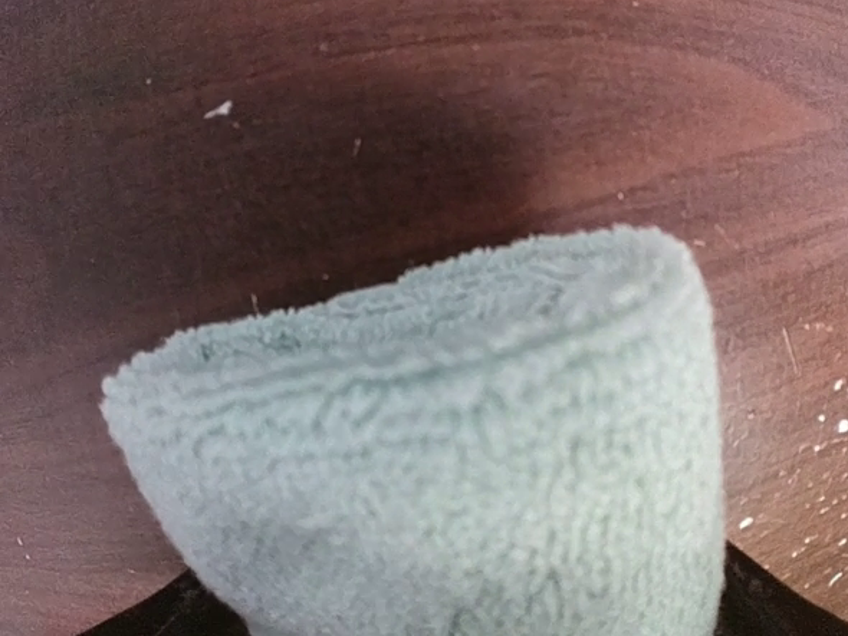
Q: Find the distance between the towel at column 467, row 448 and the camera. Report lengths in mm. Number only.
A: 51
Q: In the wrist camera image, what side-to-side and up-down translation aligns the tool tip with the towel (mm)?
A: left by 1, then up by 51
